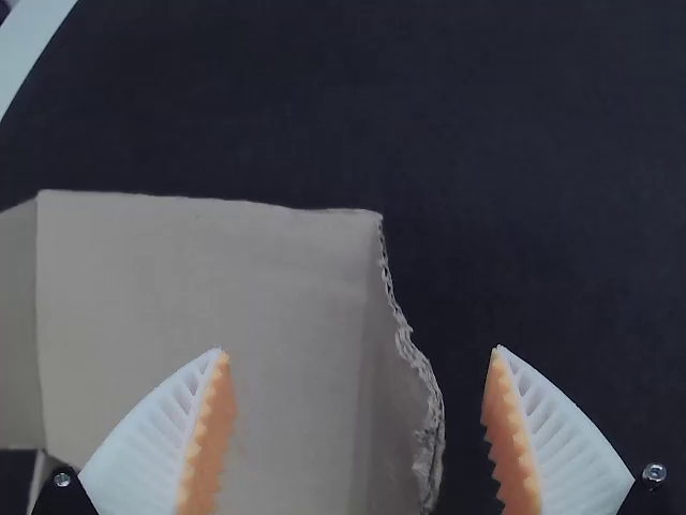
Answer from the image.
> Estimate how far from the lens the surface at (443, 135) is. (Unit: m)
0.359
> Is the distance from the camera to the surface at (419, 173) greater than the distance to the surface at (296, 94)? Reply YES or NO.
NO
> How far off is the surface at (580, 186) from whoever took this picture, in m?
0.316
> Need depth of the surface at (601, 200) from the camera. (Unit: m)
0.309
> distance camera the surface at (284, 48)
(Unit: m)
0.439
